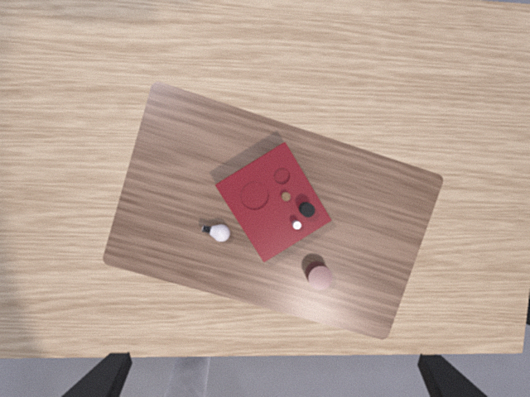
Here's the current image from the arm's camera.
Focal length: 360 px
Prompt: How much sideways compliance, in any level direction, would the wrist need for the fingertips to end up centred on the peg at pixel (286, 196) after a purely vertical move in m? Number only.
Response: 0.056

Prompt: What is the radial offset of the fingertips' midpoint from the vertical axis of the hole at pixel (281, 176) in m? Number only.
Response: 0.067

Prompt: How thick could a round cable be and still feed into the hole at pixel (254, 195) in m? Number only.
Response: 0.037

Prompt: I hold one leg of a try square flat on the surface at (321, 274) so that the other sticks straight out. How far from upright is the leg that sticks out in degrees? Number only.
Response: 0

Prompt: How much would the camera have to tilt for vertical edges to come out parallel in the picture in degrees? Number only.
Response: 82

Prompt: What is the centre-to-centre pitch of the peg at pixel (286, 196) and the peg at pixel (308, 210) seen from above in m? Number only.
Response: 0.031

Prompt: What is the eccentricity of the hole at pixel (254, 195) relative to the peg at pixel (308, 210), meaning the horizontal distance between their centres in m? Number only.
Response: 0.069

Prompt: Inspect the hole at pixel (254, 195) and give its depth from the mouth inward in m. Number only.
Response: 0.004

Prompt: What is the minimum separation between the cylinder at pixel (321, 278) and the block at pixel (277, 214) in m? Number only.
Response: 0.045

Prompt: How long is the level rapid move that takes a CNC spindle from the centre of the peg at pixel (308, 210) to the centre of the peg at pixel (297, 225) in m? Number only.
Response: 0.024

